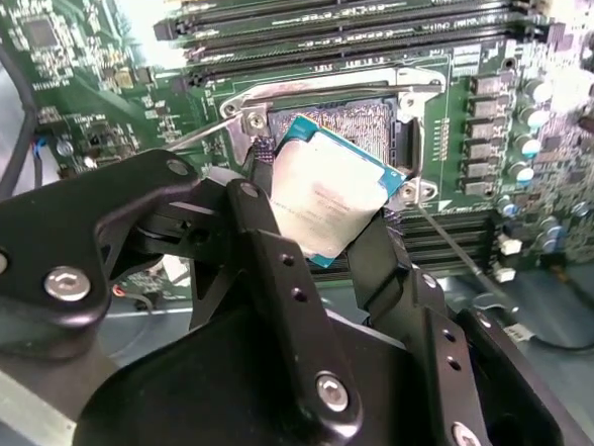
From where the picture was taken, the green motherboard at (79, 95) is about 18.5 cm away.
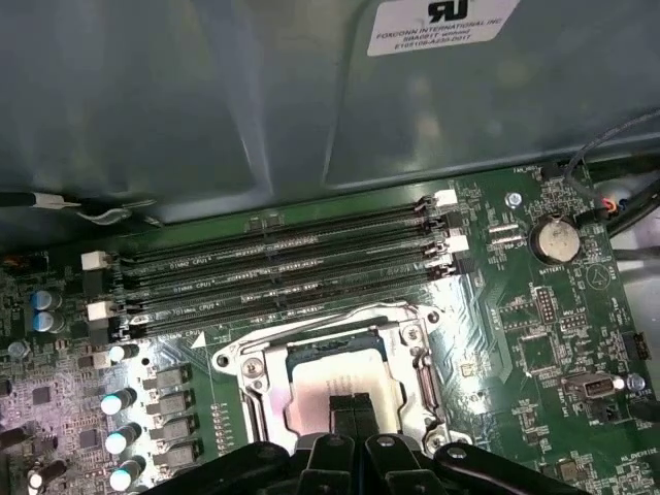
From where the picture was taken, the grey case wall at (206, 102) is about 9.9 cm away.
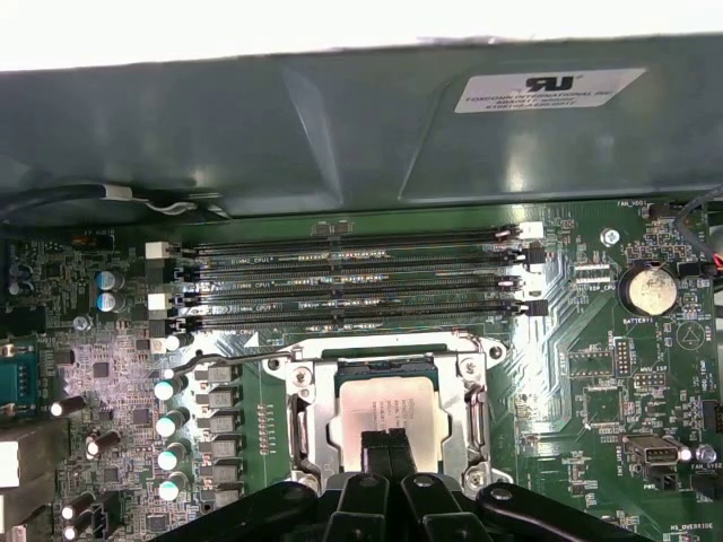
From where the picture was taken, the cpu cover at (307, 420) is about 18.3 cm away.
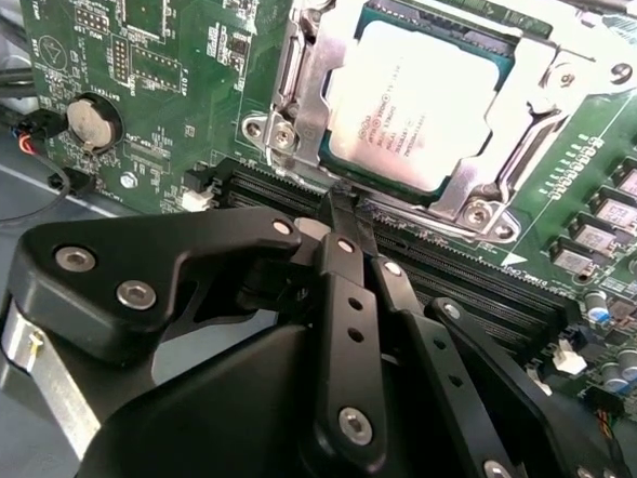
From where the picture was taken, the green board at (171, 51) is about 14.6 cm away.
